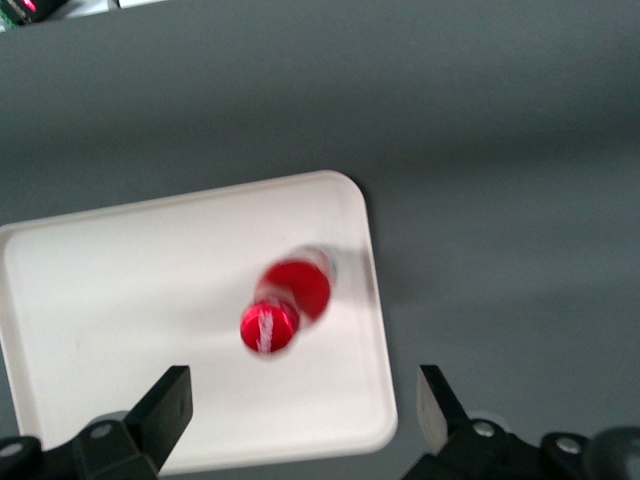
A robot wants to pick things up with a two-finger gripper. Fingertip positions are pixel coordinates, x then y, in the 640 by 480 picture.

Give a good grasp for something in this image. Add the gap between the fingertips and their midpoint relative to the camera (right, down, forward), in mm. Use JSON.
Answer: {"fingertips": [[249, 282], [310, 337]], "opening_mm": 47, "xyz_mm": [-26, 40, 221]}

